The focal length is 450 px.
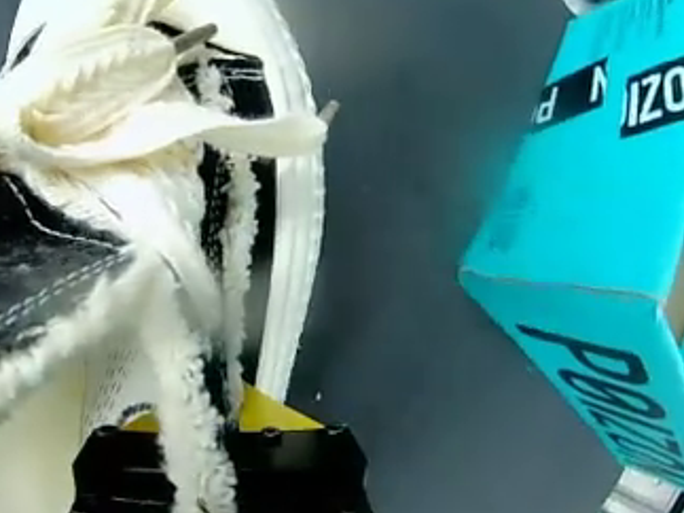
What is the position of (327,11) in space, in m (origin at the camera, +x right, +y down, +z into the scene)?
(-0.002, -0.154, 0.255)

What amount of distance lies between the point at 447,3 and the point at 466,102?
0.079 metres

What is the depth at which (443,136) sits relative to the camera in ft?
0.949

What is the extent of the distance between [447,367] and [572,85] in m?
0.225

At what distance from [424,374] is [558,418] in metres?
0.174

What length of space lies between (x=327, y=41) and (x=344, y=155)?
0.074 meters

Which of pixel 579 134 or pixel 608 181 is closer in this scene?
pixel 608 181

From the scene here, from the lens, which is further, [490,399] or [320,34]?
[490,399]

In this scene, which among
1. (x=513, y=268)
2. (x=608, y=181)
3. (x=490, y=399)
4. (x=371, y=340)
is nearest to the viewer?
(x=608, y=181)

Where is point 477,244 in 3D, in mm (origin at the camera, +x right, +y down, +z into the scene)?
(92, -7, 292)

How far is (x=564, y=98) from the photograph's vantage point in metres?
0.293

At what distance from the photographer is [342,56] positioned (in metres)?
0.260

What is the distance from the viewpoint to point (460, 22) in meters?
0.296

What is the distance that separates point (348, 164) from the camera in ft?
0.863

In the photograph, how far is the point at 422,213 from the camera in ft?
0.932

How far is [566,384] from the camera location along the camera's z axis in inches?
12.67

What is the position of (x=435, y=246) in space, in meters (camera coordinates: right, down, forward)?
(0.061, -0.006, 0.289)

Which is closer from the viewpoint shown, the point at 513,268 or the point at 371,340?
the point at 513,268

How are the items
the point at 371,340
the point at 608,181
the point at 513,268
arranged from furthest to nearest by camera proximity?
the point at 371,340 → the point at 513,268 → the point at 608,181

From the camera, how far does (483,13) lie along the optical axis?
0.305 m

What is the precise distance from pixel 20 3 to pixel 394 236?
27.3cm

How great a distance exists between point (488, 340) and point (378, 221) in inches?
4.93

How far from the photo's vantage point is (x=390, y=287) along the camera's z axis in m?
0.277
